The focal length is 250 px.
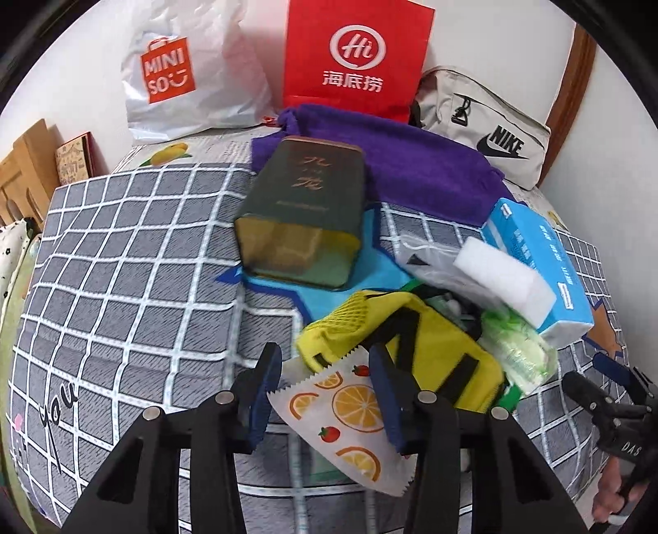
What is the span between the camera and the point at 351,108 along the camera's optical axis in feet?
1.16

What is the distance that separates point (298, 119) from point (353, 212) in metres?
0.27

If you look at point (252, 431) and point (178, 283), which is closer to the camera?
point (252, 431)

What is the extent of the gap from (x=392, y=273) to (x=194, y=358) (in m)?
0.16

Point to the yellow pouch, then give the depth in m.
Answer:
(415, 349), 0.126 m

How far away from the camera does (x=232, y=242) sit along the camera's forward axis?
196 mm

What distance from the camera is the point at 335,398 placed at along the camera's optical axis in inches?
4.06

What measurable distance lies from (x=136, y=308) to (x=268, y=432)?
13.1 centimetres

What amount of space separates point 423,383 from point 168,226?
0.774 feet

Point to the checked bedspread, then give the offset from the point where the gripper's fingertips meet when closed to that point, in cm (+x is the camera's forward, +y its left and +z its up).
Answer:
[123,263], offset (4.2, 17.9, 5.4)

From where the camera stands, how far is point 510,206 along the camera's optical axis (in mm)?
208

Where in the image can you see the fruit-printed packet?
[350,415]

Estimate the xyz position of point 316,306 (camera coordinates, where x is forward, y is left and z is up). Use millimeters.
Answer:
(179, 6, -15)

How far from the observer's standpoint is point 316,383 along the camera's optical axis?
107 mm

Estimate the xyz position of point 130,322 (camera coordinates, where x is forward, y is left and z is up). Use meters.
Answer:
(0.145, 0.144, -0.027)

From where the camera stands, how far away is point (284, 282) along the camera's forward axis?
187mm

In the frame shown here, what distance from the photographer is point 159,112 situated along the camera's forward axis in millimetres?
251

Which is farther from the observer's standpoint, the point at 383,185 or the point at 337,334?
the point at 383,185

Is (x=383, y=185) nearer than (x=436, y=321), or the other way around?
(x=436, y=321)

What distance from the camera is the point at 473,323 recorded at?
0.14 metres
